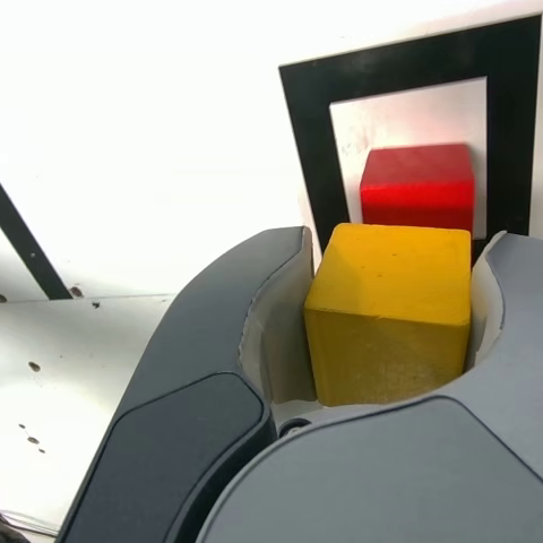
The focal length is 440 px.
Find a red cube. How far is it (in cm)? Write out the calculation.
Pixel: (412, 186)
Edge pixels: (361, 183), (473, 188)
Size in pixels = √((473 − 361)² + (188 − 183)²) = 112 px
Physical size ≈ 3.9 cm
Distance from the camera = focal length × physical size ÷ size in pixels = 440 × 3.9 ÷ 112 = 15.3 cm
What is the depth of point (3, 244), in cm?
26.7
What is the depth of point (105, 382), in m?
0.329
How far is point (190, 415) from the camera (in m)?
0.070
